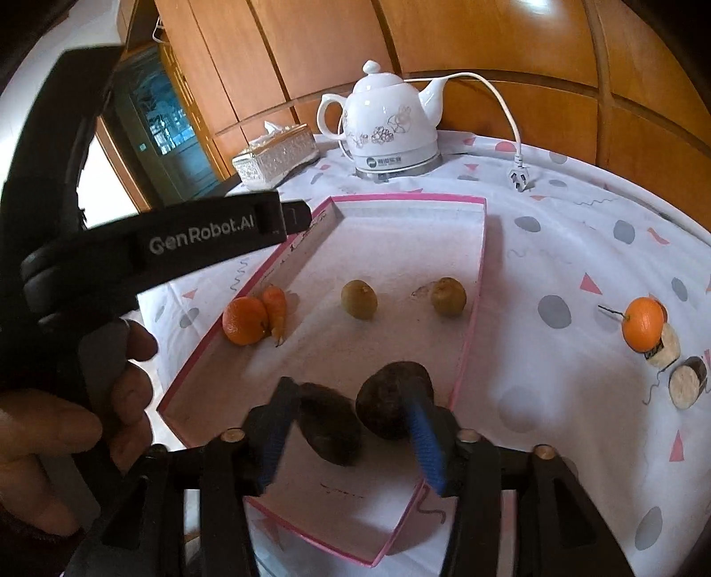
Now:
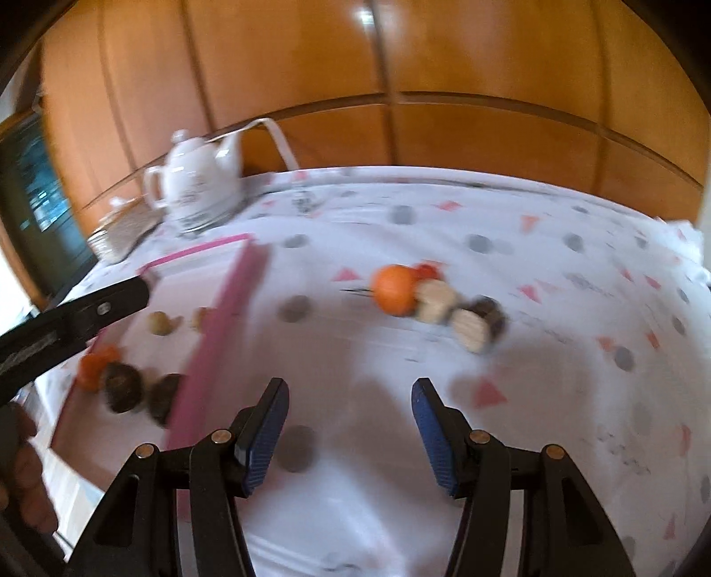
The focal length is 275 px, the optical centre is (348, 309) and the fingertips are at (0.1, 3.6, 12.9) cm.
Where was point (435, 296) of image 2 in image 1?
[670, 343]
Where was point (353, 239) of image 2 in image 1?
[586, 243]
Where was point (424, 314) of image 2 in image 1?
[658, 357]
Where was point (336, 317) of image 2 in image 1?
[591, 334]
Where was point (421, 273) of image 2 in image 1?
[664, 315]
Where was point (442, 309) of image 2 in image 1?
[672, 358]
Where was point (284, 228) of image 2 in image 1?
[509, 203]
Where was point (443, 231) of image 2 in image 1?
[654, 264]
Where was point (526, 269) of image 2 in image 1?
[708, 332]
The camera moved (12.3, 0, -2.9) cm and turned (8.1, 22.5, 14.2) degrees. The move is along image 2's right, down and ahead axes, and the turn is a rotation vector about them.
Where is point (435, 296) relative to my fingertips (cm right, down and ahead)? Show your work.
Match in image 1: (670, 343)
Lens distortion: too large to triangulate
Depth ≈ 20.1 cm
Right of the camera ≈ 6.6 cm
Down from the camera ≈ -1.0 cm
From the fingertips = (right, down, depth) - fingertips = (6.6, -1.0, 20.1) - (0.1, 3.6, 12.9) = (6.5, -4.6, 7.2) cm
Between the fingers? no
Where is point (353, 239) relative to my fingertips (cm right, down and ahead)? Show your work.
Match in image 1: (586, 243)
Lens distortion: too large to triangulate
Depth ≈ 30.5 cm
Right of the camera ≈ 0.6 cm
Down from the camera ≈ -8.0 cm
From the fingertips = (right, down, depth) - fingertips = (0.6, -8.0, 30.5) - (0.1, 3.6, 12.9) = (0.5, -11.6, 17.6) cm
Between the fingers? no
